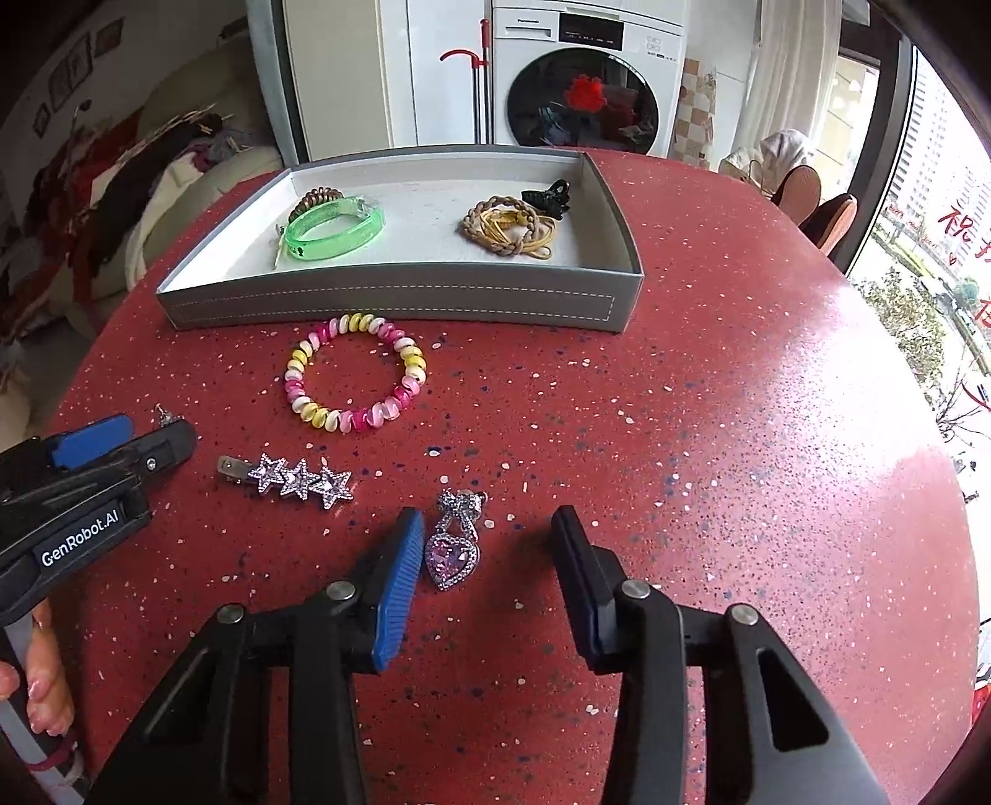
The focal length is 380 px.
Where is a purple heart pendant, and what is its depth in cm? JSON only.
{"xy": [452, 557], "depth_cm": 11.8}
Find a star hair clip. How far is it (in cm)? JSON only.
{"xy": [328, 485], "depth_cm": 13.1}
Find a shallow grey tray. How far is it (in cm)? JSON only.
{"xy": [418, 269], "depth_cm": 15.8}
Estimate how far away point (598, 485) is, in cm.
13.7
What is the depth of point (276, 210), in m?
0.282
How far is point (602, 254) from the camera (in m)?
0.211
